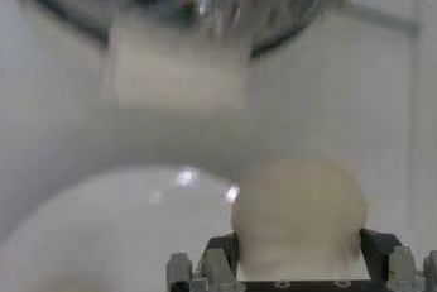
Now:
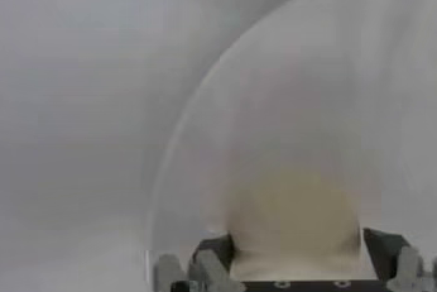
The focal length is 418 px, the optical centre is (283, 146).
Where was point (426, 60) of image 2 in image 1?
[162, 213]
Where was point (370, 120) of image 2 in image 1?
[127, 249]
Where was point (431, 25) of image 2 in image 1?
[162, 195]
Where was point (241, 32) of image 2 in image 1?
[44, 198]
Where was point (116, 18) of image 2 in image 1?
out of view
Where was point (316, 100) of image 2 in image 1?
[89, 240]
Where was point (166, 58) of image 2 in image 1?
out of view
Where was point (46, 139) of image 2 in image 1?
out of view
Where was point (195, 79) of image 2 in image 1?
[10, 228]
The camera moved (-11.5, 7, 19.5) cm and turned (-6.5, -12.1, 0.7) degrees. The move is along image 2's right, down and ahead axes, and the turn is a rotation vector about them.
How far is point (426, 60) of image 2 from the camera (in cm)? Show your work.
Match in image 1: (162, 213)
Lens distortion: small
Without the rotation = (162, 213) rotated by (6.5, 12.1, -0.7) degrees = (255, 164)
Parallax in x = 255 - 426 = -171 px
Pixels from centre = 255 - 283 = -28 px
Depth = (focal length × move right - pixels from centre × move ahead) / parallax = (418 × (-11.5) - (-28) × 19.5) / (-171) = (-4807 - (-546)) / (-171) = -4261 / (-171) = 24.9 cm
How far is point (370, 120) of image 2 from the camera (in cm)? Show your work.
Match in image 1: (127, 249)
Lens distortion: small
Without the rotation = (127, 249) rotated by (6.5, 12.1, -0.7) degrees = (225, 197)
Parallax in x = 225 - 370 = -145 px
Pixels from centre = 225 - 283 = -58 px
Depth = (focal length × move right - pixels from centre × move ahead) / parallax = (418 × (-11.5) - (-58) × 19.5) / (-145) = (-4807 - (-1131)) / (-145) = -3676 / (-145) = 25.4 cm
